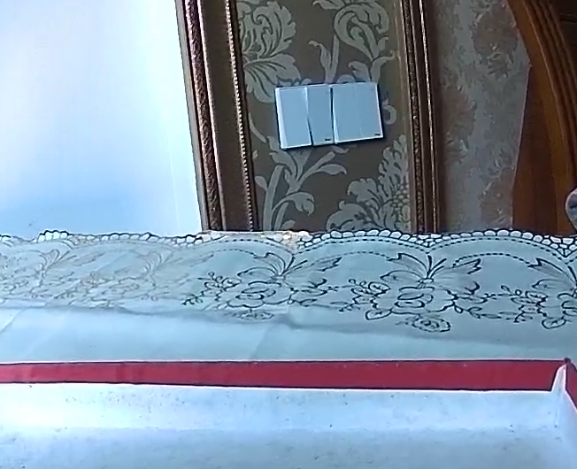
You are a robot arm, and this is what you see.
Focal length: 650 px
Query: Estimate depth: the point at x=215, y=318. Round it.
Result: ~45 centimeters.
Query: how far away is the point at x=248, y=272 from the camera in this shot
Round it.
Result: ~56 centimeters.
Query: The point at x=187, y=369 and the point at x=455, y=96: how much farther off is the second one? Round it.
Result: ~83 centimeters.
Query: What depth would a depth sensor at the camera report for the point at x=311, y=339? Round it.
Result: ~41 centimeters.
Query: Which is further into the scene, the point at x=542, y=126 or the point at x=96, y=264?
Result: The point at x=542, y=126.
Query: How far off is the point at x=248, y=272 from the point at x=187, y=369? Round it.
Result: ~25 centimeters.
